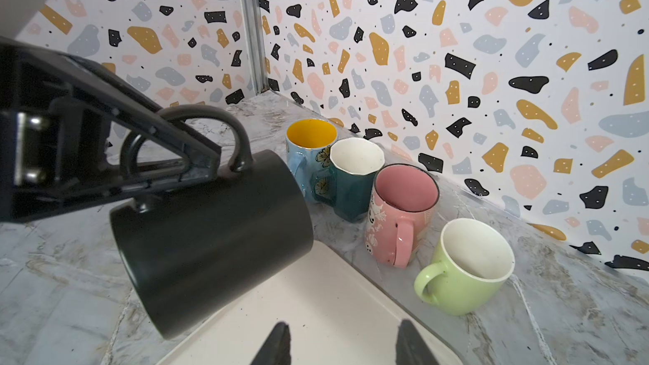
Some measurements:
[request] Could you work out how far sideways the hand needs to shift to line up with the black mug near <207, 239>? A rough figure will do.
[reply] Left: 70 millimeters.
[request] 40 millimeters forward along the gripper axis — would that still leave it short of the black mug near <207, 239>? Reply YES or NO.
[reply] YES.
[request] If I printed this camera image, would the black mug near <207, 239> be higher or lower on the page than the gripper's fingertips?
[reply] Higher.
